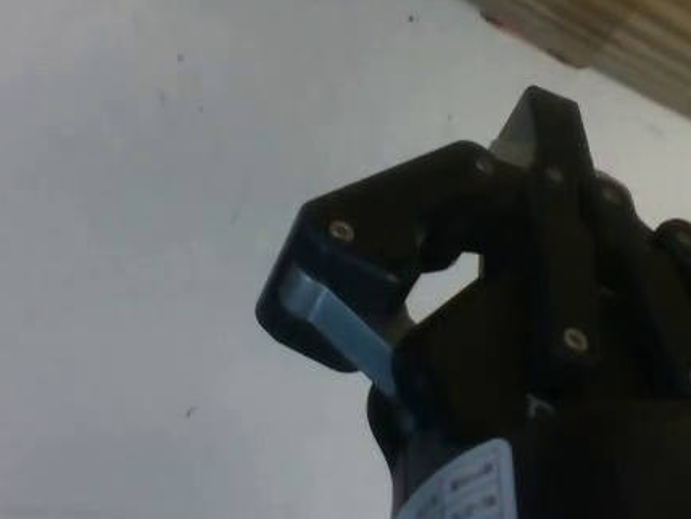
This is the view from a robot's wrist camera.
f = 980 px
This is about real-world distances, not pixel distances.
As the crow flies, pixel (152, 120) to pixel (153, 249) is 88 mm.
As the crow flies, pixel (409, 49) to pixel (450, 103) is 38 mm.
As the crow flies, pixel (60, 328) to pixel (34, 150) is 132 mm.
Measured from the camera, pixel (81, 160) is 513 mm away.
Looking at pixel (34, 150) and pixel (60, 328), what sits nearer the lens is pixel (34, 150).
